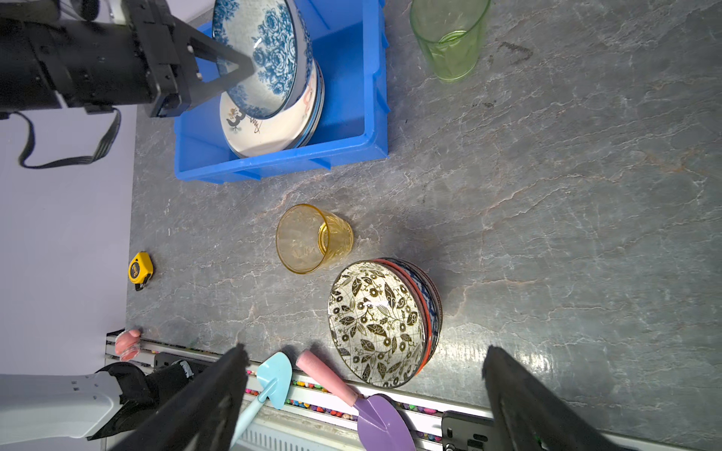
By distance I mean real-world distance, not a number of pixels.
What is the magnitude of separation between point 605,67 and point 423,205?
0.25m

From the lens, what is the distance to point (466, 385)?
0.32 m

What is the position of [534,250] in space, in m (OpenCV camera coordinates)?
(0.198, 0.036, 0.298)

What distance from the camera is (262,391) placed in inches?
16.96

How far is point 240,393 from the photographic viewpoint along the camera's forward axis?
0.09 m

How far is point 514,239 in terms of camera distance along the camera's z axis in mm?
307

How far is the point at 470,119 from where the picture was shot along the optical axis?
33.7 centimetres

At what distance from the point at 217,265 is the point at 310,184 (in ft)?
0.86

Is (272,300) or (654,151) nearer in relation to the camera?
(654,151)

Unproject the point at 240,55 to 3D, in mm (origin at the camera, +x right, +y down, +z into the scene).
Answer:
(-133, -162, 271)

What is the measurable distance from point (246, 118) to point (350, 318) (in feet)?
1.21

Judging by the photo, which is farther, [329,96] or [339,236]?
[329,96]

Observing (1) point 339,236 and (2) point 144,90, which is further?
(1) point 339,236

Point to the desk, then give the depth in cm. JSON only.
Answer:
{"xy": [547, 234], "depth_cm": 29.4}

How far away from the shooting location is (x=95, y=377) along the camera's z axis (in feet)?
1.20

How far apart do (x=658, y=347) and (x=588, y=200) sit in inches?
5.85

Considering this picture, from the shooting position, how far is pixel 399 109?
377mm

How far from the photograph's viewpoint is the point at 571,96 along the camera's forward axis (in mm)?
294

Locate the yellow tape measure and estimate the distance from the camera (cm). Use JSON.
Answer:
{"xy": [139, 270], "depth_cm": 57.7}
